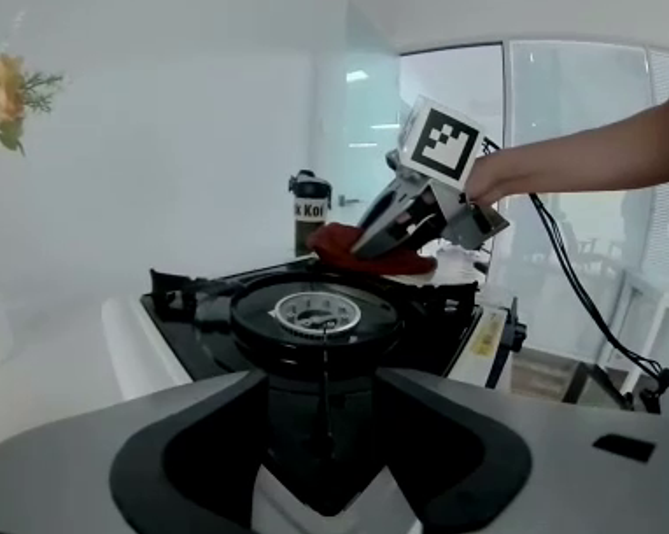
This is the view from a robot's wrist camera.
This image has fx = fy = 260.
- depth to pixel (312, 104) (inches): 52.8
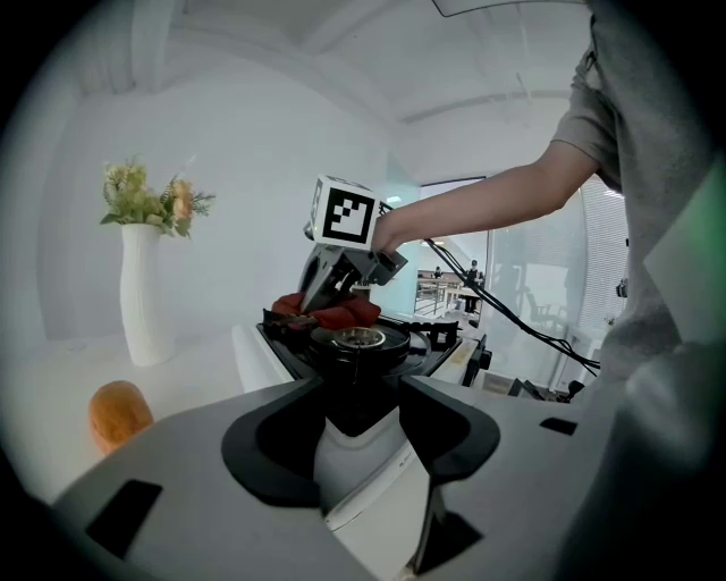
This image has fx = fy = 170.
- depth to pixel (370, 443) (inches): 2.9
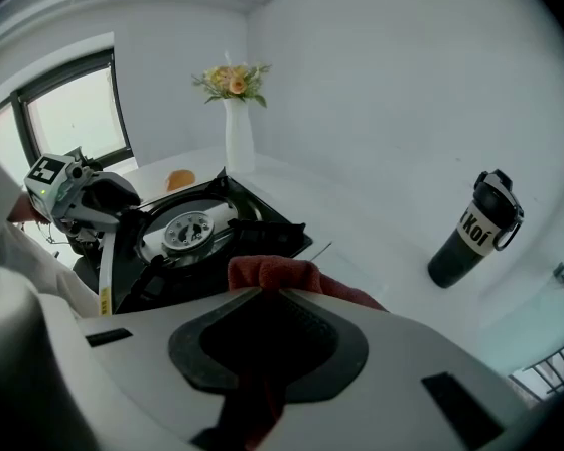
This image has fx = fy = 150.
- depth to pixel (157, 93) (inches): 24.1
